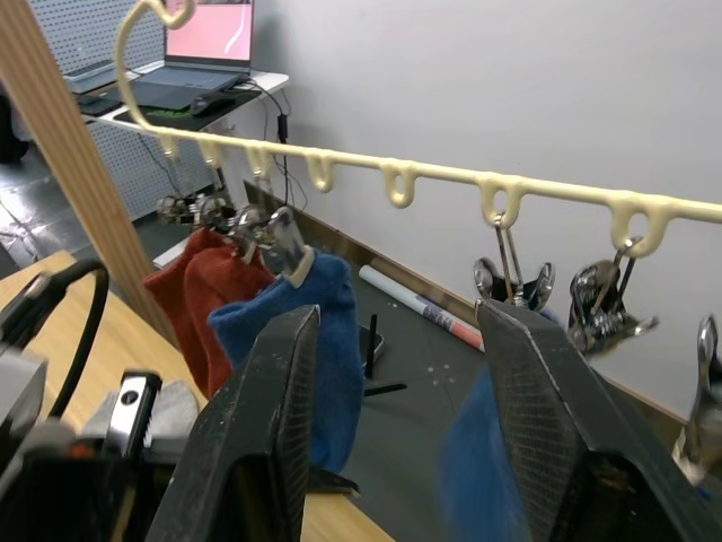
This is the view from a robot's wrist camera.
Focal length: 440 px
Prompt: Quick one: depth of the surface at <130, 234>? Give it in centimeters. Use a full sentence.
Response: From where the picture was taken, the surface at <130, 234> is about 56.0 centimeters away.

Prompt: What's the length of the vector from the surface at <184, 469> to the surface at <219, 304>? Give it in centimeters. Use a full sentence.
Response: The distance separating the surface at <184, 469> and the surface at <219, 304> is roughly 19.9 centimeters.

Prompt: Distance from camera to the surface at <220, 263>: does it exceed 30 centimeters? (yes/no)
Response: No.

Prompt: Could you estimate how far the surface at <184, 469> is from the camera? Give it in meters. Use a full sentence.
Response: The distance from the camera to the surface at <184, 469> is 0.060 meters.

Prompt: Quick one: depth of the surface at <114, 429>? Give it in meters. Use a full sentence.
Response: Seen from the camera, the surface at <114, 429> lies at a depth of 0.158 meters.

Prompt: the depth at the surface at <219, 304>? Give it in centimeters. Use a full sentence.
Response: The surface at <219, 304> has a depth from the camera of 25.0 centimeters.

